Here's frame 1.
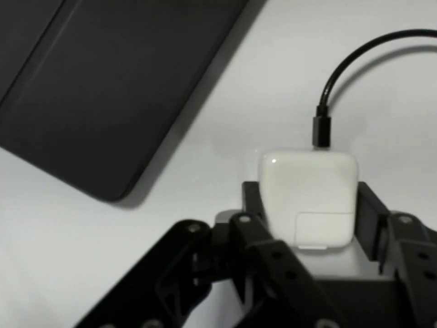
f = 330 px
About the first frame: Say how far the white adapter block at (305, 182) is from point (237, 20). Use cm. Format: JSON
{"estimate_cm": 9.2}
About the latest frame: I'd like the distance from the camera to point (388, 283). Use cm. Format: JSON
{"estimate_cm": 9.1}
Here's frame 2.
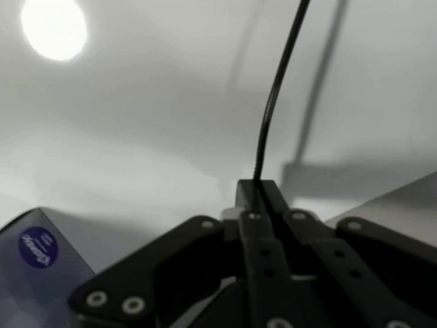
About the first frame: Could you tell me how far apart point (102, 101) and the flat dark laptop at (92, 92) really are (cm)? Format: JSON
{"estimate_cm": 0.6}
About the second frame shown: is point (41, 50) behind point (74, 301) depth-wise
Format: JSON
{"estimate": true}
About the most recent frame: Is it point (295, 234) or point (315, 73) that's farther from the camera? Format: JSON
{"estimate": "point (315, 73)"}
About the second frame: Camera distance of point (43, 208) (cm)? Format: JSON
{"estimate_cm": 24.5}
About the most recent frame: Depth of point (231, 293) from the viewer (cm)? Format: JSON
{"estimate_cm": 9.1}
